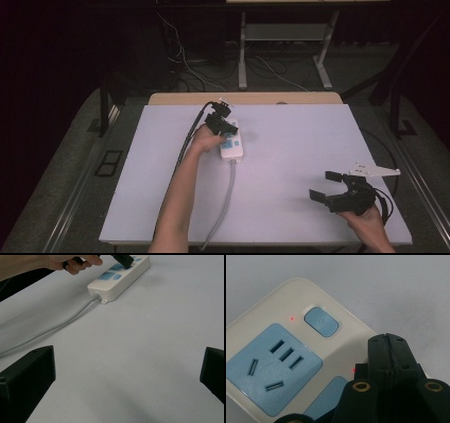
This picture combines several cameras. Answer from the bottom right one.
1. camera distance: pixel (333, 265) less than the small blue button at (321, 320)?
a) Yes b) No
b
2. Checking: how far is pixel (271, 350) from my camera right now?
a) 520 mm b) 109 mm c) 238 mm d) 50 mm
b
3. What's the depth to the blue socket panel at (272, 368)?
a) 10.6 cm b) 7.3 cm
a
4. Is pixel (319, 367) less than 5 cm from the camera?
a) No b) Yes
a
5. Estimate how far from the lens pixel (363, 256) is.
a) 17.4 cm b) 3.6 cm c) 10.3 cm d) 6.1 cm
a
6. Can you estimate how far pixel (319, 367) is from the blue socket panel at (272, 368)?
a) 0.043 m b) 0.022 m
b
